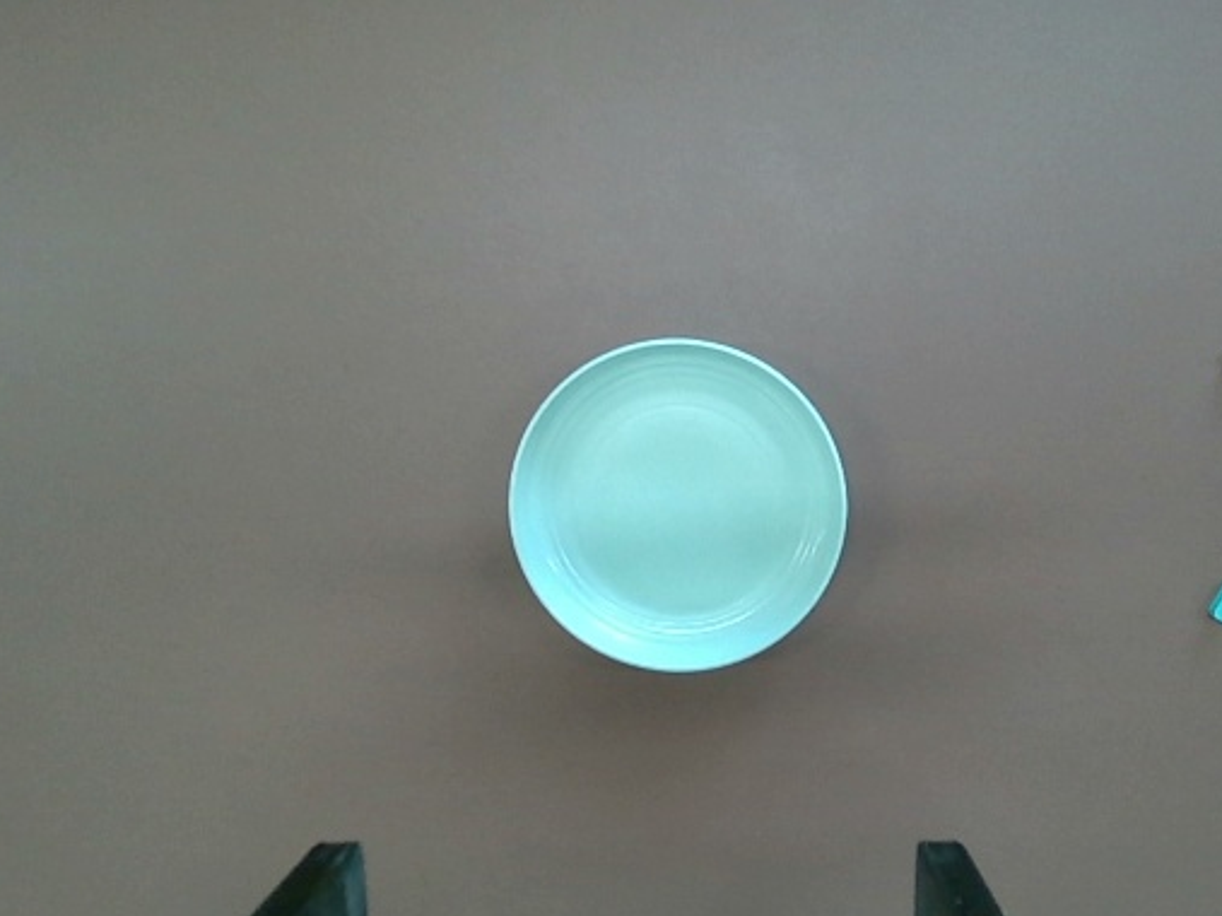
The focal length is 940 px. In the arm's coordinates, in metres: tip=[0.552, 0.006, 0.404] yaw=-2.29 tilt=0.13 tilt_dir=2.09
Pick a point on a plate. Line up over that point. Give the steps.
Plate: at (676, 505)
Spot straight below the gripper: (712, 469)
Error right in the image ~ -0.023 m
Error up in the image ~ -0.021 m
Image right, in the arm's axes = (cos(yaw), sin(yaw)) = (cos(-2.29), sin(-2.29)) = (-0.659, -0.752)
Image up, in the arm's axes = (-sin(yaw), cos(yaw)) = (0.752, -0.659)
Move = error right * image right + error up * image up = -0.023 * (-0.659, -0.752) + (-0.021) * (0.752, -0.659) = (-0.001, 0.031) m
Goal = tip + move = (0.552, 0.006) + (-0.001, 0.031) = (0.551, 0.037) m
Distance to move = sqrt((-0.001)**2 + 0.031**2) = 0.031 m
Lined up to begin with (within 0.02 m)? 0.031 >= 0.02, so no
